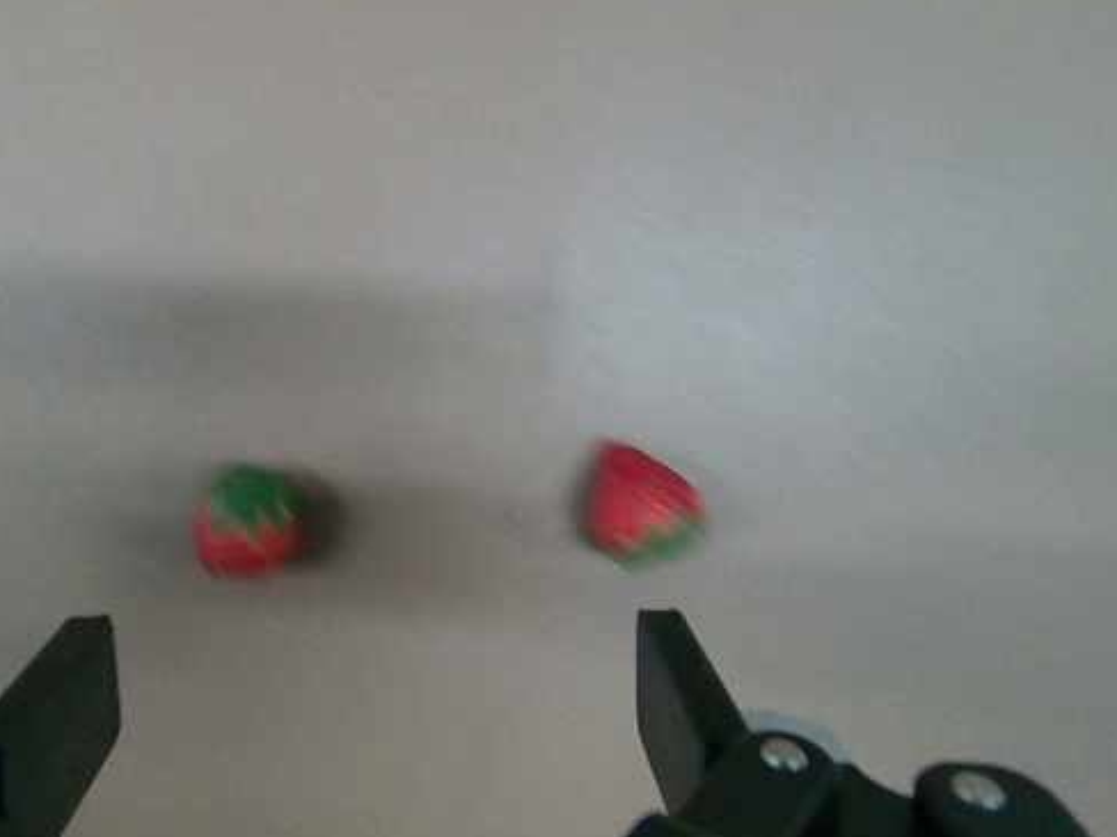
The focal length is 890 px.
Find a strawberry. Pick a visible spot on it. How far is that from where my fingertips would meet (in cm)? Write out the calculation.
Where the fingertips would meet: at (377, 629), depth ≈ 16.4 cm
Strawberry: at (646, 511), depth ≈ 25.1 cm
Ahead = object depth - fingertip depth = 25.1 - 16.4 = 8.7 cm
Right of the fingertips ≈ 7.0 cm
Down from the fingertips ≈ -0.2 cm
Total distance = sqrt(ahead^2 + right^2 + down^2) = sqrt(8.7^2 + 7.0^2 + (-0.2)^2) = 11.2 cm
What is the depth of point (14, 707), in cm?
11.9
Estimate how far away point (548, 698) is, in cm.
27.4
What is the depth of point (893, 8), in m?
0.272
